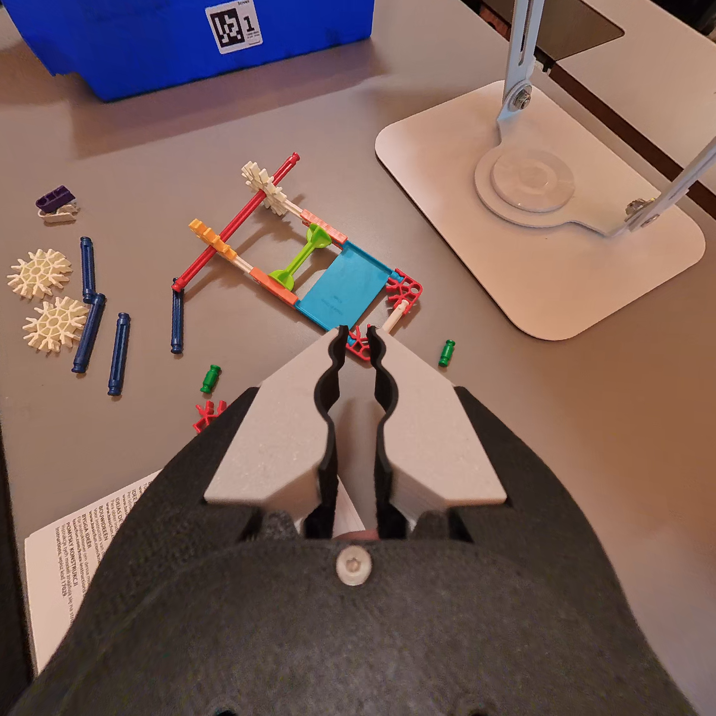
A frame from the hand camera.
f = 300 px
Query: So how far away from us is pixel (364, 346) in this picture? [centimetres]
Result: It's 18.9 cm away.
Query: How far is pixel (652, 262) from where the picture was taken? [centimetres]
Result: It's 21.2 cm away.
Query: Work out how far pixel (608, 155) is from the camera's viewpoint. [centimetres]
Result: I'd estimate 24.4 cm.
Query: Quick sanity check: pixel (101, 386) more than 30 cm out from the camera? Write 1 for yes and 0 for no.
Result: 0
